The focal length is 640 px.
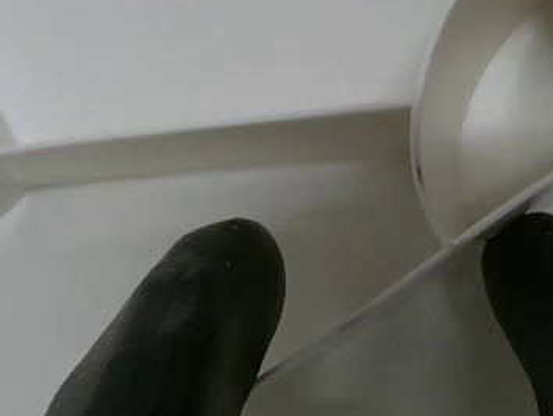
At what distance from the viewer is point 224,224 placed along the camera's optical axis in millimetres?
101

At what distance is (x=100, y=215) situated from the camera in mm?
139

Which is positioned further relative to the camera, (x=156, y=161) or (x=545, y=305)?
(x=156, y=161)

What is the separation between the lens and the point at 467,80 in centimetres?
10.4

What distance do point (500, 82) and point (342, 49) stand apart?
0.094ft

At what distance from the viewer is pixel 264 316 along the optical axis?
0.302 ft

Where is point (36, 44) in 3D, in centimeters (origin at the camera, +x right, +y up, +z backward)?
(-5.5, 3.8, -15.2)

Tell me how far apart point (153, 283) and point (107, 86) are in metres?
0.077

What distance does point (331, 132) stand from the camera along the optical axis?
10.6cm

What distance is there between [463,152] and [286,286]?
3.7 centimetres

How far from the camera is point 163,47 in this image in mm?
136

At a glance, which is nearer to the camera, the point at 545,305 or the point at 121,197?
the point at 545,305

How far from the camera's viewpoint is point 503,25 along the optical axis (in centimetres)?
10.4

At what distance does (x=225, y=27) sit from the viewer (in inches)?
5.13

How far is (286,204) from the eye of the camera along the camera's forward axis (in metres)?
0.117

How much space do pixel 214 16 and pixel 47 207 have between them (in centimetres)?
5.5

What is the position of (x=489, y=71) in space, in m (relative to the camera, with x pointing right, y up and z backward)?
(0.036, 0.023, -0.106)

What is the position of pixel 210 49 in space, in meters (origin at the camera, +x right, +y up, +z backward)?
(-0.013, 0.032, -0.131)

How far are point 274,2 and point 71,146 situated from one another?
1.91 inches

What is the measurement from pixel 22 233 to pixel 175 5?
6.0 centimetres

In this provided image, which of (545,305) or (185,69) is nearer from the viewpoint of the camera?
(545,305)
